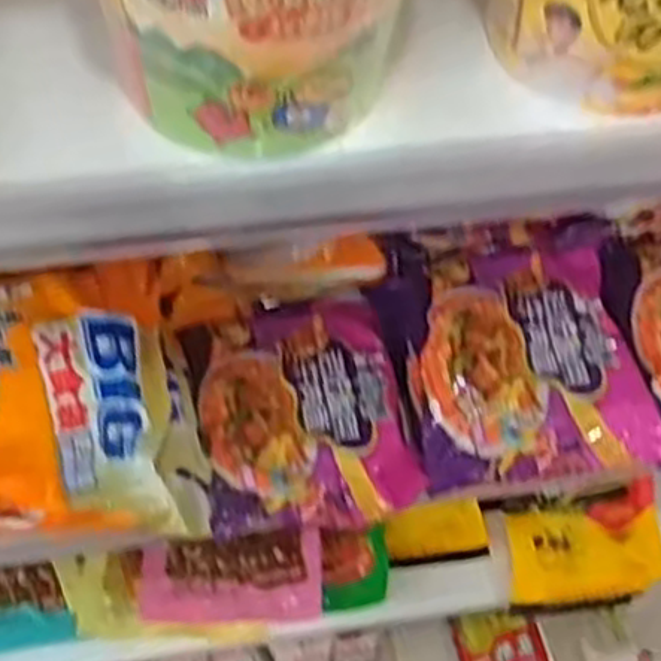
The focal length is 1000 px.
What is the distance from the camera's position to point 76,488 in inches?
20.42

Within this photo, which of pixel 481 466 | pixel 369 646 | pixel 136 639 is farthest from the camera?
pixel 369 646

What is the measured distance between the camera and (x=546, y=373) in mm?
611

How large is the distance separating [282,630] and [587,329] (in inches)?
16.37

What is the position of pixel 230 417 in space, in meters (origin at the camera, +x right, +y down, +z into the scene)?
(-0.063, 0.055, 0.623)

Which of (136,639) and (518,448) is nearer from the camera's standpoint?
(518,448)

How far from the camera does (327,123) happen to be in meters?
0.387

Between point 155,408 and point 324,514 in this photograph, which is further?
point 324,514

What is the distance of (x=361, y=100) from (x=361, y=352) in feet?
0.888

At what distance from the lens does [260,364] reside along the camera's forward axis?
2.121 feet

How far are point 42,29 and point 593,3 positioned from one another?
225 mm

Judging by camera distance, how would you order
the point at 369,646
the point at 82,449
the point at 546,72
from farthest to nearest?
the point at 369,646
the point at 82,449
the point at 546,72

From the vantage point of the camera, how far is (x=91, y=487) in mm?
524

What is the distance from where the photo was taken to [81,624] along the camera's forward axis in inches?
33.16

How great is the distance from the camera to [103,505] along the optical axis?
0.528m

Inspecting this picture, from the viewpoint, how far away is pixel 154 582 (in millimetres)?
874

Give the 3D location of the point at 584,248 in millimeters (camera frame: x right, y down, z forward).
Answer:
(171, -55, 678)

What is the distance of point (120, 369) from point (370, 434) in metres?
0.168

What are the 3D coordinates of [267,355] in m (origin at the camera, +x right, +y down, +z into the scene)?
(-0.041, 0.017, 0.650)

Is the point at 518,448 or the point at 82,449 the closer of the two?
the point at 82,449

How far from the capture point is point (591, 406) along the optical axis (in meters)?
0.608

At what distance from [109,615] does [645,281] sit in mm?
522

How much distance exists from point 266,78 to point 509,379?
0.308 metres
